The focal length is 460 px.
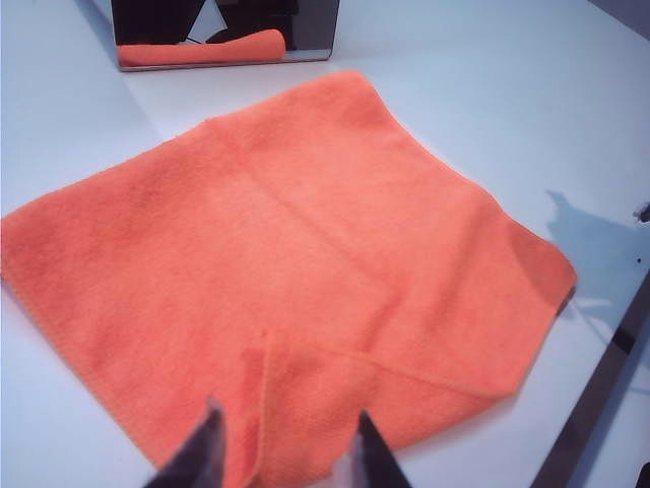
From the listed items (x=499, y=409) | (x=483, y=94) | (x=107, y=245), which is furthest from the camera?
(x=483, y=94)

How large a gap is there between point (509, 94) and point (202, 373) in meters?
0.465

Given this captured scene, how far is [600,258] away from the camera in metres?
0.391

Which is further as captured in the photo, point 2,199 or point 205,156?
point 205,156

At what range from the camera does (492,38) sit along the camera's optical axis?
0.617 meters

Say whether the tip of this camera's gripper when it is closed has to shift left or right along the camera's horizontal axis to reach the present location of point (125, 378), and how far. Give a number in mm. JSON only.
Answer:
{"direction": "left", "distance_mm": 84}

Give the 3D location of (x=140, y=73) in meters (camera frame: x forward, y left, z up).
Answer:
(0.339, 0.141, 0.125)

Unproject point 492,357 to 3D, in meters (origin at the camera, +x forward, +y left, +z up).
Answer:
(0.285, -0.097, -0.069)

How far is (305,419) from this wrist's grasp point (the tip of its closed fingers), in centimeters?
12.4

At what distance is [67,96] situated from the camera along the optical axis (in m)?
0.300

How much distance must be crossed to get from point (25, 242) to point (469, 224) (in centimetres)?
27.9

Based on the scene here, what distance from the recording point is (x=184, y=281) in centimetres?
24.5

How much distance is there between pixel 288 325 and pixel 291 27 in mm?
266

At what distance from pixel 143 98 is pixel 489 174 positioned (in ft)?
0.943

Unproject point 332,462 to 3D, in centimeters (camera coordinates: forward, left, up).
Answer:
(20.7, 0.0, -9.7)

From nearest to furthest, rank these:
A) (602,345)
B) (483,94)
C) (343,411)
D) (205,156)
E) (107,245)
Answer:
(343,411)
(107,245)
(205,156)
(602,345)
(483,94)

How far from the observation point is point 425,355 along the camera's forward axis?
26.6 centimetres

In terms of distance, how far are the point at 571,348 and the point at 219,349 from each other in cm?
23.6

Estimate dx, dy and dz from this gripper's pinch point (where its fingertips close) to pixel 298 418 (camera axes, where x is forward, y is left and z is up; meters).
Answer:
(0.117, 0.007, -0.041)

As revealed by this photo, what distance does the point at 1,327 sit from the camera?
202mm

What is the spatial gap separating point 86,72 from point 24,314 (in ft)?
0.622

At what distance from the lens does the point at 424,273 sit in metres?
0.304

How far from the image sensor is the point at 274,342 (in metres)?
0.241

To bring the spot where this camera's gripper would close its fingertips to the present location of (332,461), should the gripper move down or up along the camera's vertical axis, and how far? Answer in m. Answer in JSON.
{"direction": "down", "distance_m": 0.058}

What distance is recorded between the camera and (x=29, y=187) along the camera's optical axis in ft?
0.815

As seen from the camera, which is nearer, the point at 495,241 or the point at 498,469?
the point at 498,469
